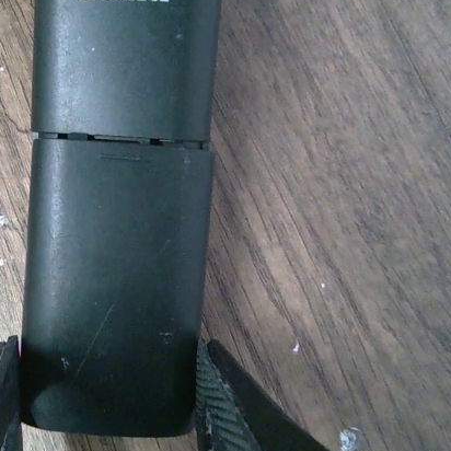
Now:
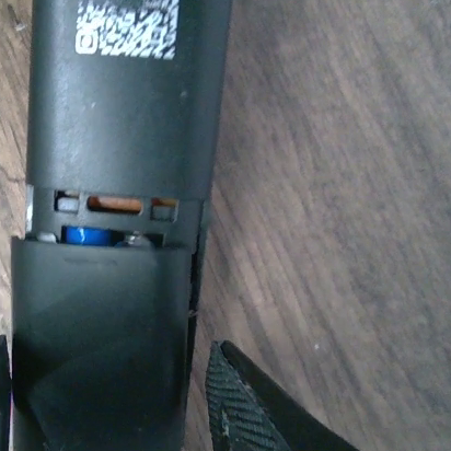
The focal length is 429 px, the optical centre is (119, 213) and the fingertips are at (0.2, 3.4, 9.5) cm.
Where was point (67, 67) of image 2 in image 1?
[68, 14]
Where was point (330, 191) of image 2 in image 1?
[332, 135]
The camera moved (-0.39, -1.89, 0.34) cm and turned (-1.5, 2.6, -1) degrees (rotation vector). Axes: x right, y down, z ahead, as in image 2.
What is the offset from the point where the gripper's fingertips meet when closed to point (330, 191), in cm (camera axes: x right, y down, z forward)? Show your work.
Match in image 1: (332, 135)
Lens distortion: small
With the camera's turn undone = (332, 135) rotated by (1.5, -2.6, 1) degrees = (311, 129)
Disparity in y = 129 - 191 = -62 px
Pixels from centre = 129 - 213 = -84 px
Depth = (focal length * move down - pixels from centre * move ahead) / disparity = (429 * (-1.89) - (-84) * 0.34) / (-62) = (-810.81 - (-28.56)) / (-62) = -782.25 / (-62) = 12.6 cm
Right of the camera = (x - centre x) * depth / focal length = (330 - 119) * 12.6 / 429 = 6.2 cm
Down from the camera = (y - centre y) * depth / focal length = (191 - 213) * 12.6 / 429 = -0.6 cm
From the fingertips = (right, down, depth) - fingertips = (6.2, -0.6, 12.6) - (0.2, 3.4, 9.5) = (6.0, -4.0, 3.1) cm
Between the fingers? no
